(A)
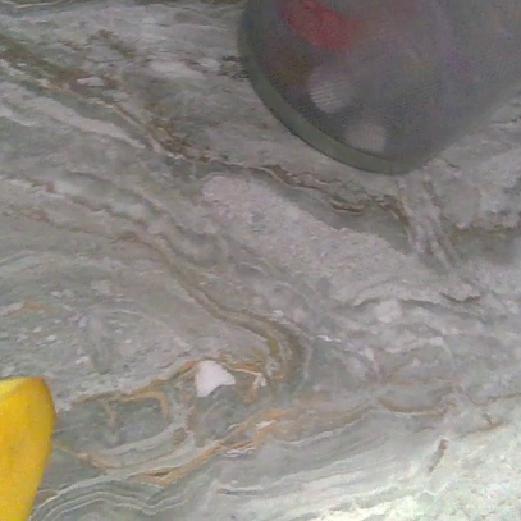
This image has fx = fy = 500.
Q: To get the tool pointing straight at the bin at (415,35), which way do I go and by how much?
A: Approximately 2.8 in to the right and 1.5 in up.
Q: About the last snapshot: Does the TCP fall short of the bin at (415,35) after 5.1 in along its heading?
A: Yes.
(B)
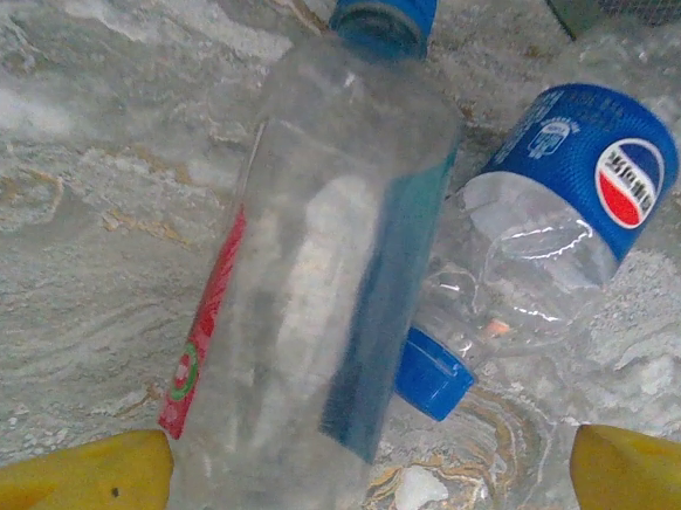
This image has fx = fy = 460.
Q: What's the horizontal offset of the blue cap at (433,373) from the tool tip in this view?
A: I'd say 0.7 in to the right.
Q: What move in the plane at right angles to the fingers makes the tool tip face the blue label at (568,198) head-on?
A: Shift 2.3 in to the right and 1.4 in up.
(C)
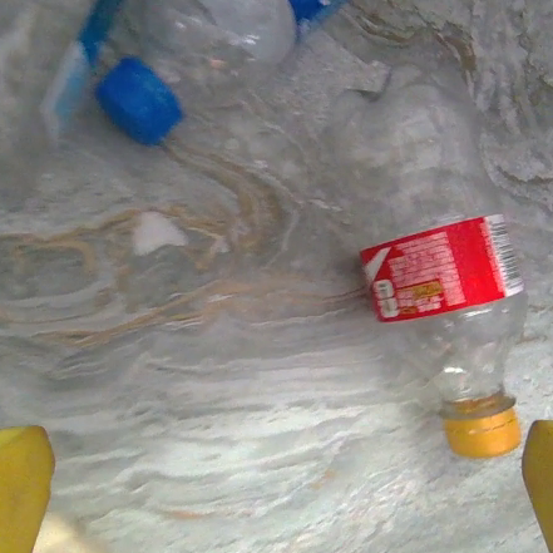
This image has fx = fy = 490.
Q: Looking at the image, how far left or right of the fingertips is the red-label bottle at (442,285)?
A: I'd say 2.3 in to the right.
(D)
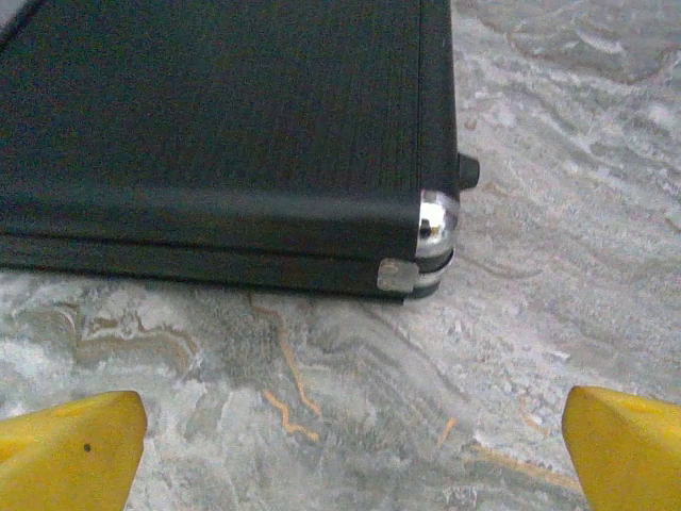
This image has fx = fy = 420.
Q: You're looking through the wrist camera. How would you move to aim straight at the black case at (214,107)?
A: Just 2.0 in to the left and 2.2 in up.
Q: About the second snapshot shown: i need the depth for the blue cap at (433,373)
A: Approximately 5.3 in.
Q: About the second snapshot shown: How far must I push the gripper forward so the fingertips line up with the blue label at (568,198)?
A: 2.4 in ahead.
